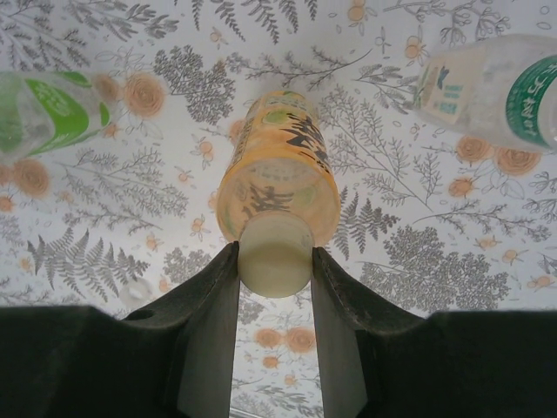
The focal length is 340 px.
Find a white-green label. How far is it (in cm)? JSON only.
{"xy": [531, 86], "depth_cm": 14.9}
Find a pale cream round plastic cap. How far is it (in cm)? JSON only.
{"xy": [275, 269], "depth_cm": 14.0}
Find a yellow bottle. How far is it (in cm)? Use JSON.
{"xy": [277, 199], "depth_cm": 16.0}
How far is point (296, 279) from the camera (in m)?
0.14
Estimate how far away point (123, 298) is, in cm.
43.0
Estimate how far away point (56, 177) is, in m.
0.38
